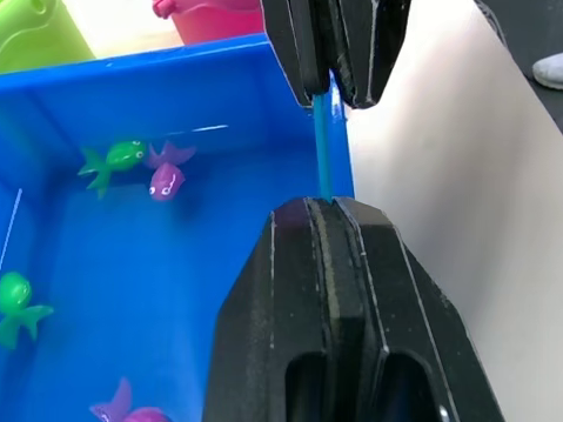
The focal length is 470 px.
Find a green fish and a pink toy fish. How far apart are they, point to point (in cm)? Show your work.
Green fish: pixel (13, 287), depth ≈ 22.4 cm
Pink toy fish: pixel (167, 179), depth ≈ 24.7 cm
Difference across the image ≈ 8.8 cm
Depth difference = 24.7 - 22.4 = 2.3 cm
Total distance = √(difference across the image² + depth difference²) = √(8.8² + 2.3²) = 9.1 cm
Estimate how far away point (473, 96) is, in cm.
29.7
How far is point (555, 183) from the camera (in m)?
0.254
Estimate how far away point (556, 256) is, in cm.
23.1
